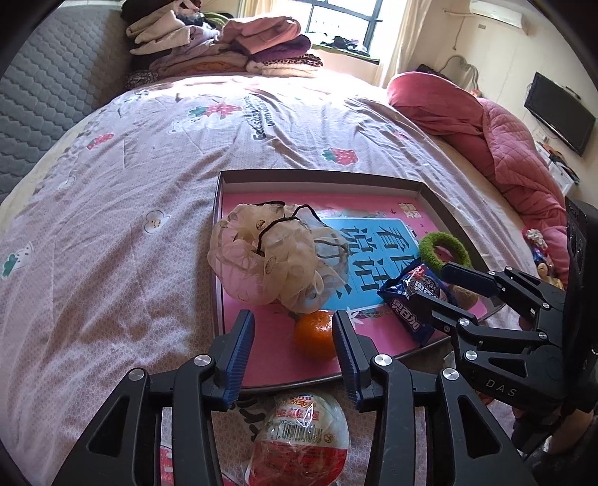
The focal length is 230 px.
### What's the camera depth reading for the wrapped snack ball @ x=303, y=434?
91 millimeters

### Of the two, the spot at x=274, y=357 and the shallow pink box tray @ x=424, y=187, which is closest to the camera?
The spot at x=274, y=357

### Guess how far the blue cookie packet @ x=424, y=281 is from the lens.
191 millimeters

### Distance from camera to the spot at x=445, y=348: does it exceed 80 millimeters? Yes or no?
Yes

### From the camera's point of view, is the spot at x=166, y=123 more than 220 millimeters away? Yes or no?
Yes

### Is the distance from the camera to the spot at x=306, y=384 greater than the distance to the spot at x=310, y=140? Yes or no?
No

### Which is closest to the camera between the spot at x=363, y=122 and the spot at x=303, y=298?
The spot at x=303, y=298

